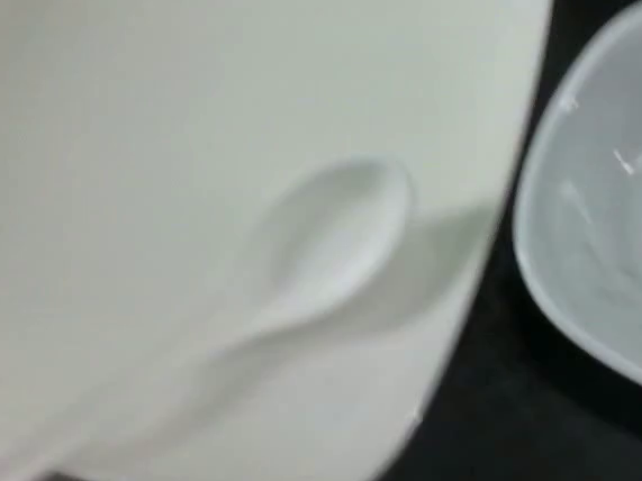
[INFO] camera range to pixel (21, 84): 36.1 centimeters
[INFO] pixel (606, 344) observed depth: 27.5 centimeters
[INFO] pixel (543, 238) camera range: 28.8 centimeters
